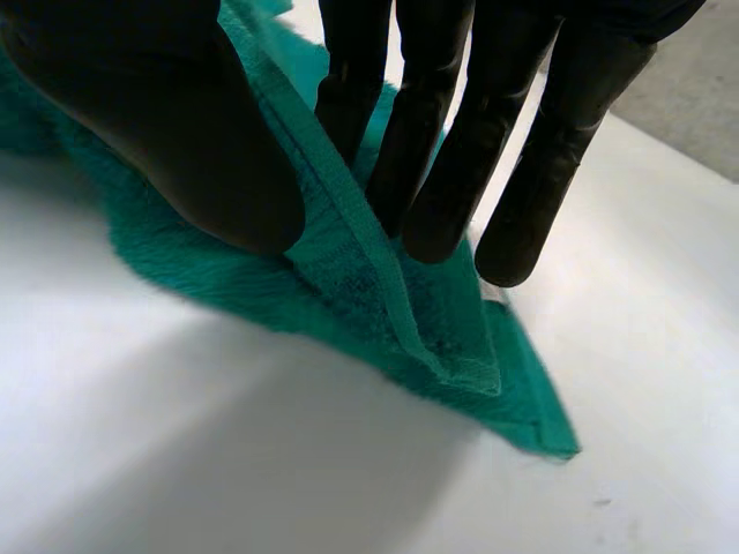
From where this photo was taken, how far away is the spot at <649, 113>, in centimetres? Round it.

58

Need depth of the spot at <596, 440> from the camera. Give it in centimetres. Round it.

17

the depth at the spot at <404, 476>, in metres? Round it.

0.13

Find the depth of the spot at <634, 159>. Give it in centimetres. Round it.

45

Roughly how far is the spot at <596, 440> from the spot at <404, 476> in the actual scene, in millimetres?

81

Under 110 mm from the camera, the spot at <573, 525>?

No

